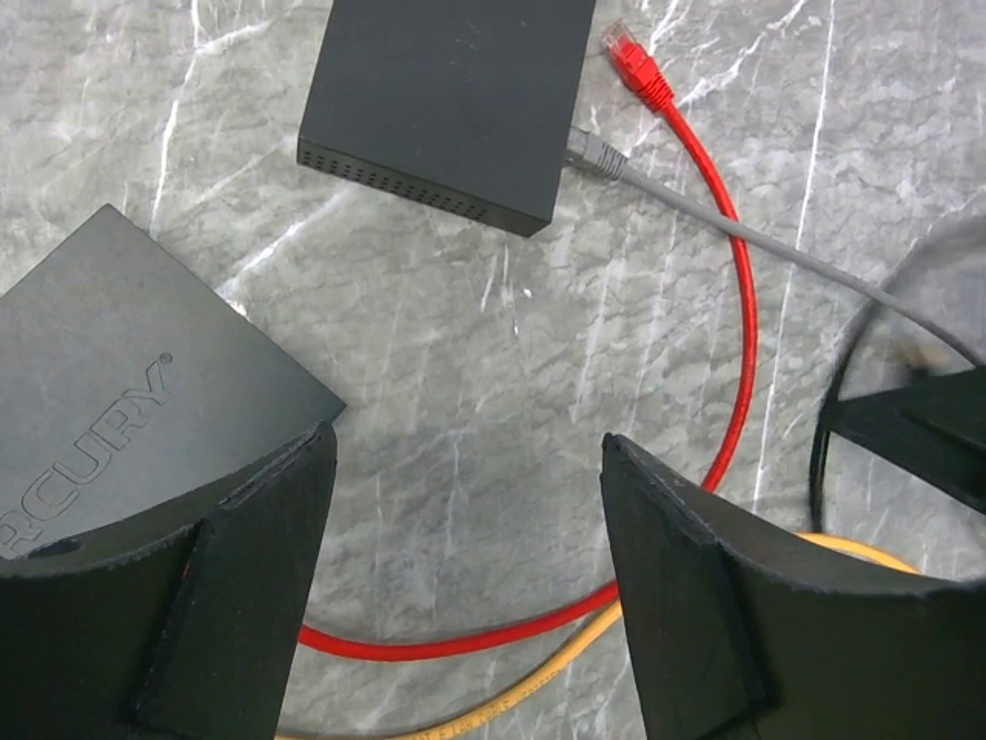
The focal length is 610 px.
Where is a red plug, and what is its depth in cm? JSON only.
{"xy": [641, 76], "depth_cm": 27.1}
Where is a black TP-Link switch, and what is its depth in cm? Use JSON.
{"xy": [439, 107], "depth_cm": 22.5}
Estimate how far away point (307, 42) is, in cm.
23.5
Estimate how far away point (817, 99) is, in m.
0.321
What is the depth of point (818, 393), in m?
0.314
